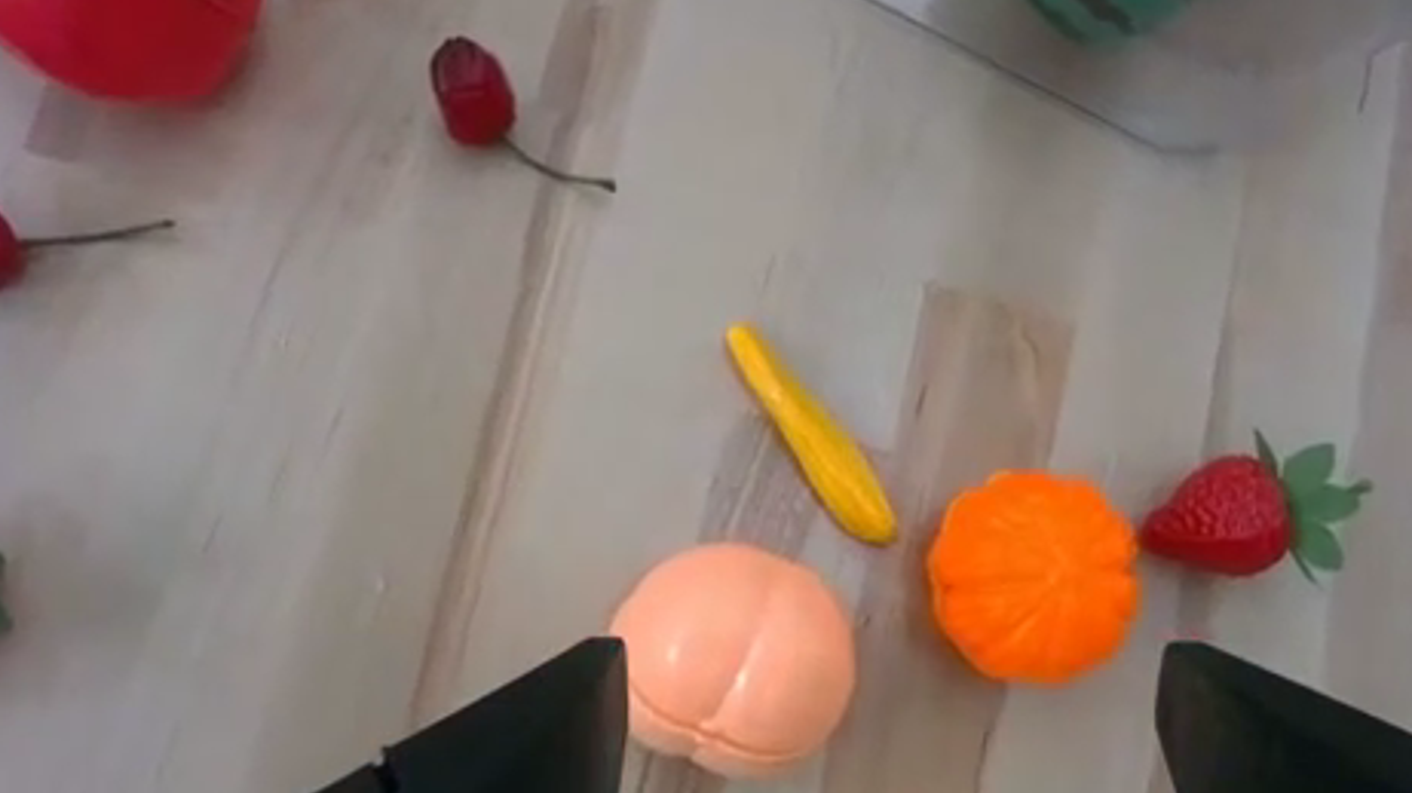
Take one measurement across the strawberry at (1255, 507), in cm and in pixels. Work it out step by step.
True span ≈ 4.4 cm
Endpoints: (1171, 496), (1347, 519)
Apparent span = sqrt((1347 - 1171)^2 + (519 - 496)^2) = 177 px
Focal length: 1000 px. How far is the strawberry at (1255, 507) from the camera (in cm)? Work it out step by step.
Distance = focal length * true span / apparent span = 1000 * 4.4 / 177 = 24.9 cm
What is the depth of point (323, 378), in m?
0.237
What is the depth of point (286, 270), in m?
0.238
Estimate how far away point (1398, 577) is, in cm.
28.5
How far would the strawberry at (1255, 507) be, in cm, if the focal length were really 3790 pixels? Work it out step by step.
Distance = focal length * true span / apparent span = 3790 * 4.4 / 177 = 94.2 cm
